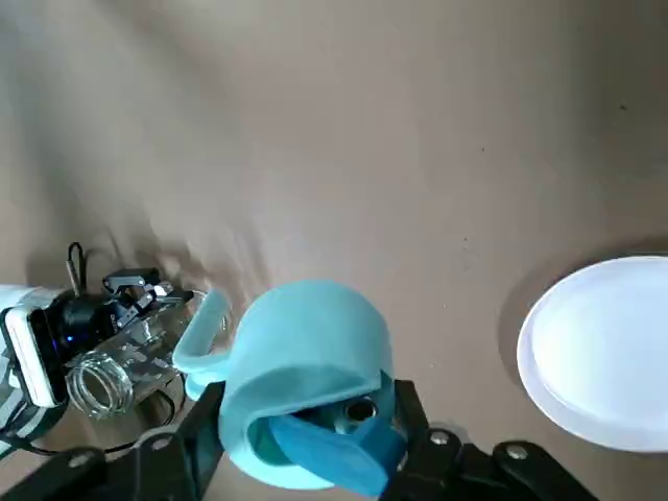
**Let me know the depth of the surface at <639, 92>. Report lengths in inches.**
approx. 11.8 inches

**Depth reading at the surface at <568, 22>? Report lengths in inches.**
approx. 11.8 inches

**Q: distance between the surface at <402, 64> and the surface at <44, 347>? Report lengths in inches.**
approx. 17.9 inches

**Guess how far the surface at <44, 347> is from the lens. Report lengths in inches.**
approx. 16.7 inches

